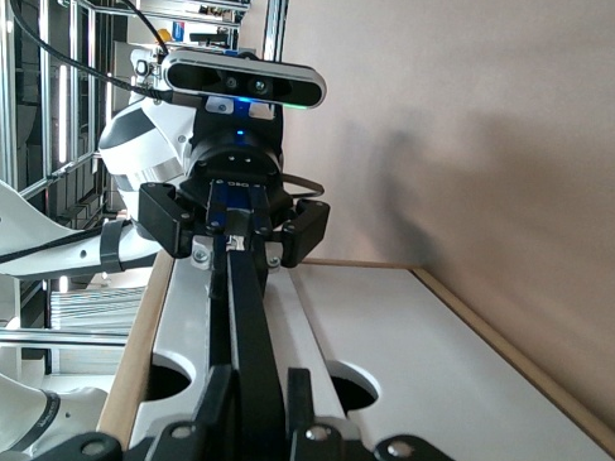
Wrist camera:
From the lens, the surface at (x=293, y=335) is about 0.247 m away.
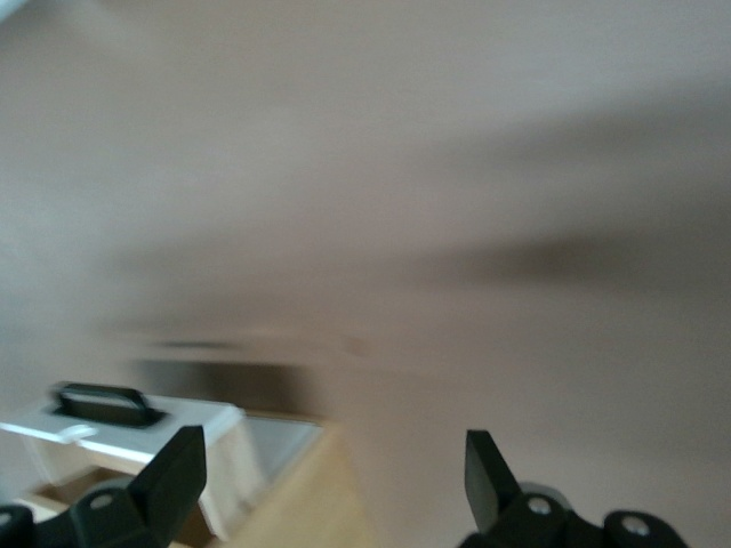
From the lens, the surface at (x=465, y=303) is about 0.397 m away.
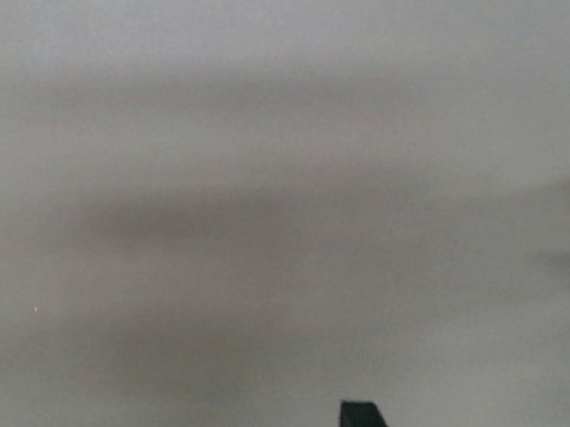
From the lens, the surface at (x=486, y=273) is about 0.572 m away.
